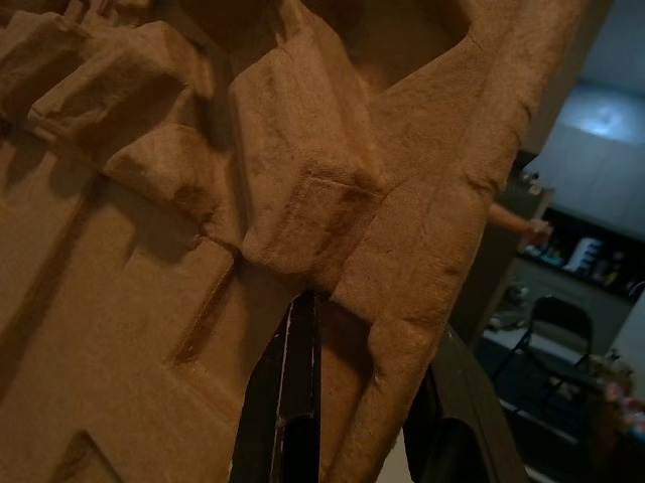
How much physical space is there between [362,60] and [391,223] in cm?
5.3

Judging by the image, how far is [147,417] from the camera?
10.9cm

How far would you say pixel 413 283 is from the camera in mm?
71

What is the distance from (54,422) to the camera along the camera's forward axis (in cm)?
12.6

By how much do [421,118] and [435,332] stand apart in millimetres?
50

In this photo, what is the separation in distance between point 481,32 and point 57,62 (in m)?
0.137

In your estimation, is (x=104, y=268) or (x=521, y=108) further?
(x=104, y=268)

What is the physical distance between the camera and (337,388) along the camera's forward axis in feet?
0.303

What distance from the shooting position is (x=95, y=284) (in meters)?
0.135

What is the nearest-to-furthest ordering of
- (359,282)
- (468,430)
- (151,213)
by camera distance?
1. (468,430)
2. (359,282)
3. (151,213)

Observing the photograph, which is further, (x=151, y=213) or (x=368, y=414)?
(x=151, y=213)

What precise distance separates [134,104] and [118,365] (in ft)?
0.258

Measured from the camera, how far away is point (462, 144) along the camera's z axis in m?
0.074

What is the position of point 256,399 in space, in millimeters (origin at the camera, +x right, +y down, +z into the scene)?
(-12, 28, 71)

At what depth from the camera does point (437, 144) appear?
9.1cm

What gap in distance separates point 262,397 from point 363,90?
83mm

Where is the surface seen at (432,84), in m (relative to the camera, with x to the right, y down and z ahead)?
(0.025, -0.035, 0.094)

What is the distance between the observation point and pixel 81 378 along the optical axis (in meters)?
0.126

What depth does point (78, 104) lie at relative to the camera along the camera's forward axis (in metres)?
0.123

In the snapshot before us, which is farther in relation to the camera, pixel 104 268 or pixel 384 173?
pixel 104 268

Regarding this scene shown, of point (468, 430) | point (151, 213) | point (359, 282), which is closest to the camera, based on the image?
point (468, 430)

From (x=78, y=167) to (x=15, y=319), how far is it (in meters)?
0.058

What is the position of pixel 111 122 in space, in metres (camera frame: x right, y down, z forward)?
(-0.066, -0.036, 0.127)
